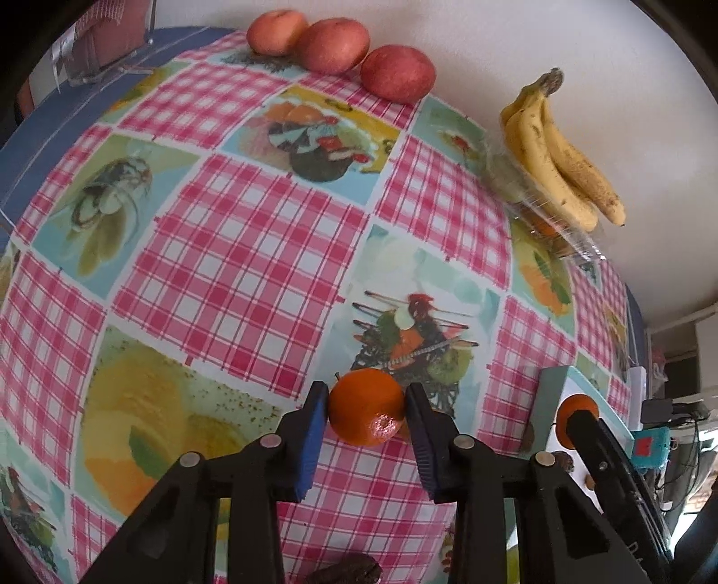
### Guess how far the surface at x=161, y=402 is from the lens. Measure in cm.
10.8 cm.

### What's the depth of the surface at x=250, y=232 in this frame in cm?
14.4 cm.

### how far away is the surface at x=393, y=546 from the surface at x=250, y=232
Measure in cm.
21.1 cm.

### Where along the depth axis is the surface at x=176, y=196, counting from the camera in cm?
13.1 cm.

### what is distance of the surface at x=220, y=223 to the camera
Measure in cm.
13.9 cm.

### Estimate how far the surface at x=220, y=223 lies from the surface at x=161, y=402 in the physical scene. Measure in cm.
10.5 cm.

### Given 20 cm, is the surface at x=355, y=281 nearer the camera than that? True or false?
True.

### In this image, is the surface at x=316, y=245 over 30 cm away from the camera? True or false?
False.

